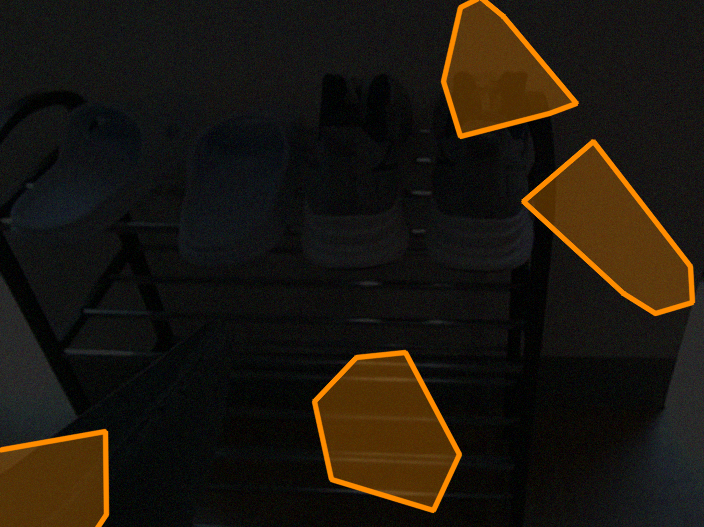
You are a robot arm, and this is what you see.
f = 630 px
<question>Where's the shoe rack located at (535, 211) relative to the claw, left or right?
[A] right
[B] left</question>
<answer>A</answer>
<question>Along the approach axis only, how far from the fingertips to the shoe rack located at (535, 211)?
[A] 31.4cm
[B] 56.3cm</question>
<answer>A</answer>
